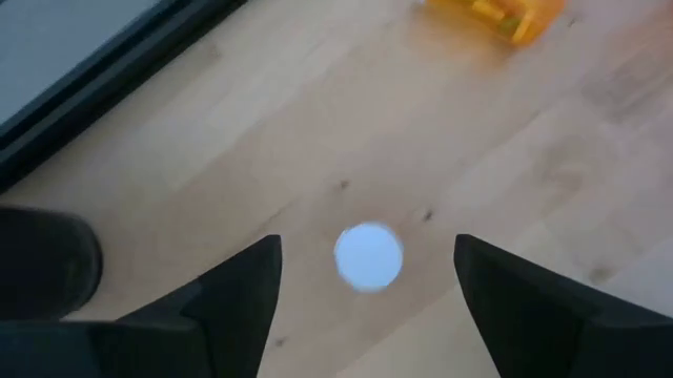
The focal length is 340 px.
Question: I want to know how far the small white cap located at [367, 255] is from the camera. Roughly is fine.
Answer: 5 inches

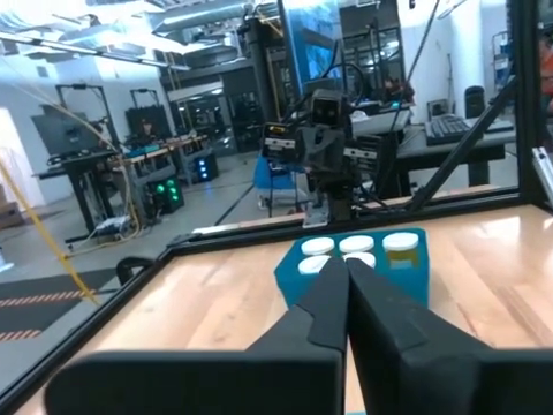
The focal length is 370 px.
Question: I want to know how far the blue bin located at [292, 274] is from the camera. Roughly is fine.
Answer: 18 inches

